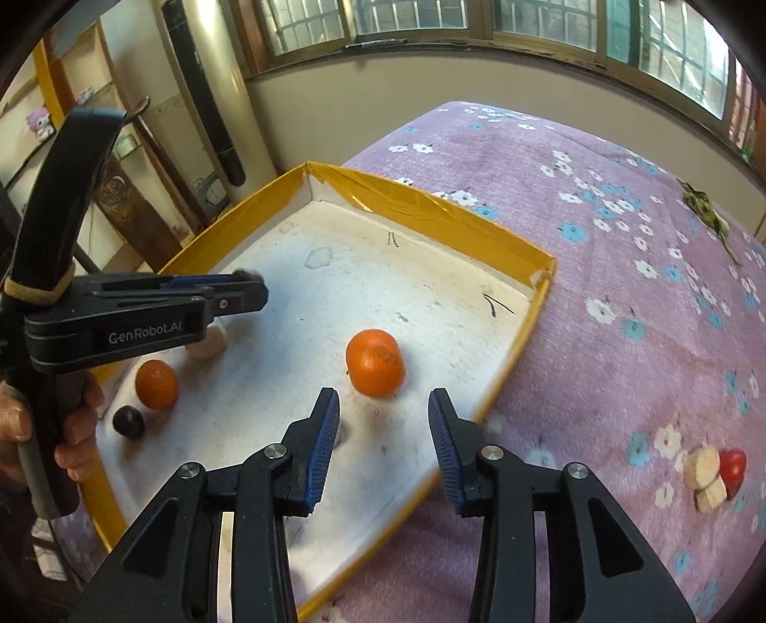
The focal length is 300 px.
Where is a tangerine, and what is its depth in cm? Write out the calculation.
Position in the image: (373, 355)
Endpoints: (364, 330), (384, 396)
Span in the image = √((384 - 364)² + (396 - 330)²) = 69 px
Actual span ≈ 3.4 cm
Depth = focal length × actual span / span in the image = 300 × 3.4 / 69 = 14.8 cm
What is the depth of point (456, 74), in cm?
81.8
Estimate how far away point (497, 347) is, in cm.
16.7
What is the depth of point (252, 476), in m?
0.065
